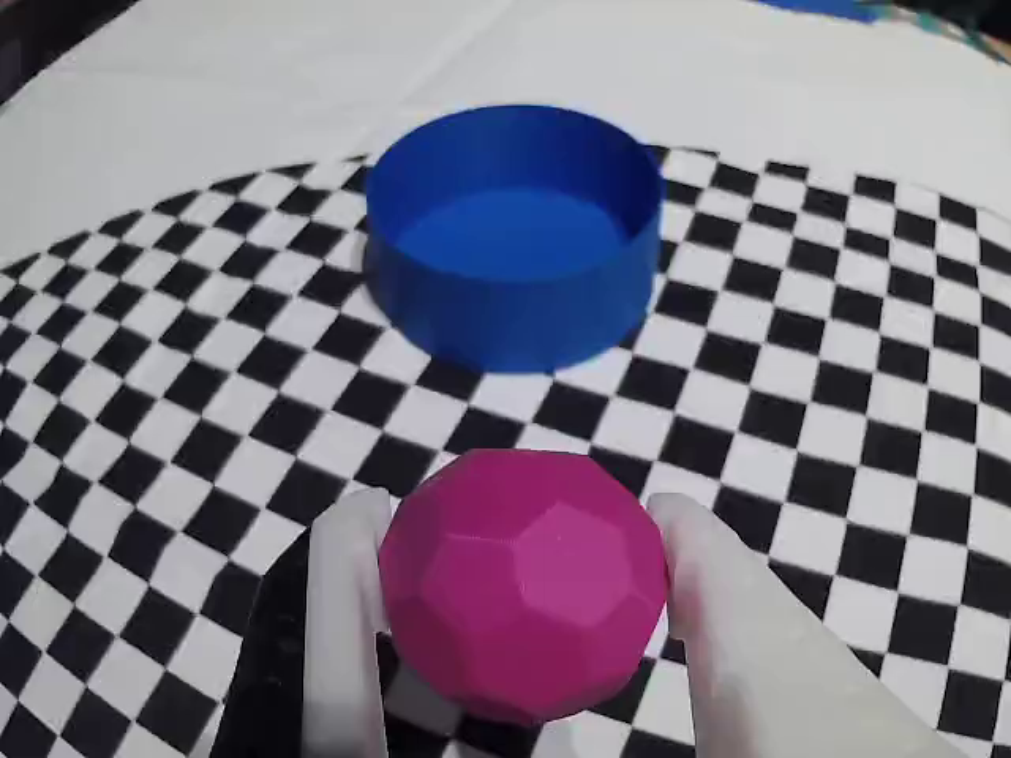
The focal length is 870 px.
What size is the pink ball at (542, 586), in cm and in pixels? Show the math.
Real size ≈ 3.6 cm
Endpoints: (383, 586), (667, 586)
Size in pixels = 667 - 383 = 284 px
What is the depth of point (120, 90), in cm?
42.3
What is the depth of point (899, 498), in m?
0.244
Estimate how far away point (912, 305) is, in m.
0.301
